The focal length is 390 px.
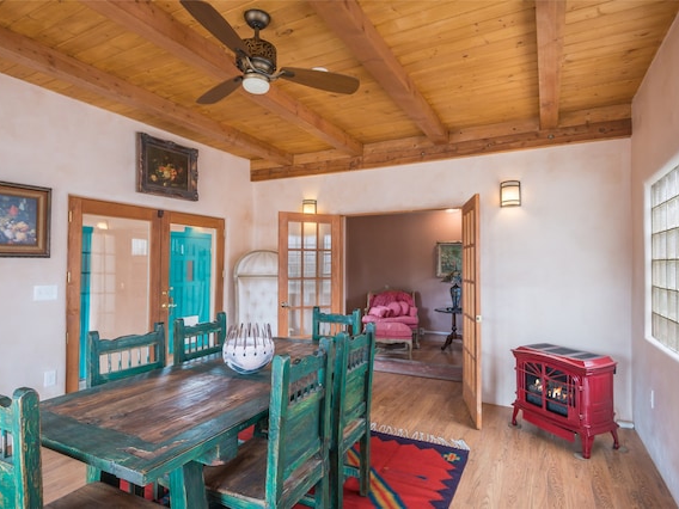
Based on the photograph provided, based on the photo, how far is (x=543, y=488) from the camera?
2447 millimetres

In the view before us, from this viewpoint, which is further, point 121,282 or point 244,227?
point 244,227

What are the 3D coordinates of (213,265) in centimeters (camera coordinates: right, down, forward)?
(-157, 14, 492)

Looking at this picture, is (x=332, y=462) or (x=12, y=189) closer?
(x=332, y=462)

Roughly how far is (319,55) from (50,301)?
2.95 m

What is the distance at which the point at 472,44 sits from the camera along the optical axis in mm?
2540

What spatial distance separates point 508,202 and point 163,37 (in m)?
3.18

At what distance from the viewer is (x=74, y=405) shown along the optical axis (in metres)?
1.71

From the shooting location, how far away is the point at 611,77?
296 cm

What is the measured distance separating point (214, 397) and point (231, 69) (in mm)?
2133

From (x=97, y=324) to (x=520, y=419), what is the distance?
399cm

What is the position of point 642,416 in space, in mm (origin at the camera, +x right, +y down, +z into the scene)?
(2375, 1270, 3040)

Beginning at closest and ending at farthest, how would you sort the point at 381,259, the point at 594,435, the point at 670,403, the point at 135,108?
the point at 670,403 → the point at 594,435 → the point at 135,108 → the point at 381,259

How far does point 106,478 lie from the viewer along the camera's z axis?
1.88 m

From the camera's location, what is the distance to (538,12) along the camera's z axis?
6.50 ft

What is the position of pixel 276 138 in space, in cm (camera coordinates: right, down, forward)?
(-73, -135, 457)

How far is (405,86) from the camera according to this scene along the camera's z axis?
113 inches

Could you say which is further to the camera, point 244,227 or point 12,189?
point 244,227

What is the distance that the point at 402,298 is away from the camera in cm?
698

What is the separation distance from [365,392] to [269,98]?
91.7 inches

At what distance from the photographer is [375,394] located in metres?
4.15

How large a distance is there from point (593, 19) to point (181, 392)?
9.97 ft

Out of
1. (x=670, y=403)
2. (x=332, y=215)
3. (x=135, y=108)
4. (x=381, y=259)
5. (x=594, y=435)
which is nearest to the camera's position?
(x=670, y=403)
